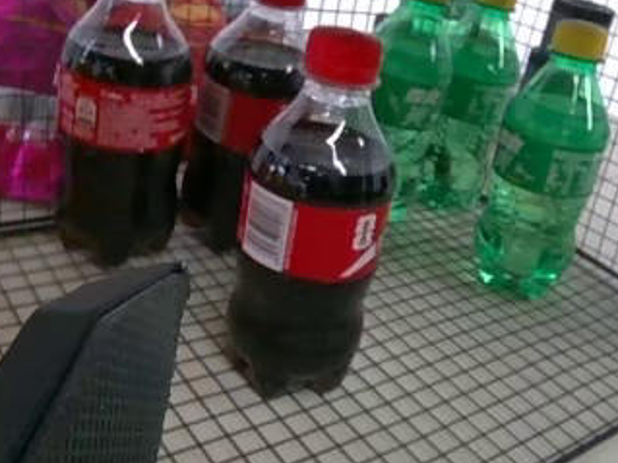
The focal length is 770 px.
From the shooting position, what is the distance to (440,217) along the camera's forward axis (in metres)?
0.516

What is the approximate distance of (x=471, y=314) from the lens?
418 millimetres

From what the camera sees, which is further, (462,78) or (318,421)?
(462,78)

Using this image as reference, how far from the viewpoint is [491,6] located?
0.482 m

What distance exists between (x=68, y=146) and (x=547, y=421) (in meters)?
0.255

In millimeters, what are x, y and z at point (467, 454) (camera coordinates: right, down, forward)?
(67, 94, 319)

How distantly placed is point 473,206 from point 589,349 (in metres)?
0.156

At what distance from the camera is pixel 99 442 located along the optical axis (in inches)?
2.99

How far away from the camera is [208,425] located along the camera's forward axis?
31.1cm

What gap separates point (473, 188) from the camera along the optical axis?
52.6 cm

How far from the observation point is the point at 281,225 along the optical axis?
0.296m

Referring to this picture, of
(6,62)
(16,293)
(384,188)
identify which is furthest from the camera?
(6,62)

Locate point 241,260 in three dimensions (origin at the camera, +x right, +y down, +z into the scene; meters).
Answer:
(-0.027, 0.012, 0.317)

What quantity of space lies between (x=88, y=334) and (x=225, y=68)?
312 millimetres

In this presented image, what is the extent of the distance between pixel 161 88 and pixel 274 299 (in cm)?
11.3

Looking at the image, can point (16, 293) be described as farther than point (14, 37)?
No

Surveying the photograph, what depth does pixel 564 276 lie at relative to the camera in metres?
0.477

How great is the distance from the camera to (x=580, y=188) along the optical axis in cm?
40.5

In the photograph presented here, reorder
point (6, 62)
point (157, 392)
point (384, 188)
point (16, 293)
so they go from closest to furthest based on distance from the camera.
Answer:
point (157, 392) → point (384, 188) → point (16, 293) → point (6, 62)

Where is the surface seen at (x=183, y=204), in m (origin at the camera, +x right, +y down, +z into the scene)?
(-0.068, -0.015, 0.427)

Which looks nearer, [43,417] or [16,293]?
[43,417]

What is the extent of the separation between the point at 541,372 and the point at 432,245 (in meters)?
0.126

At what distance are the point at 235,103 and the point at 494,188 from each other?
0.505 ft
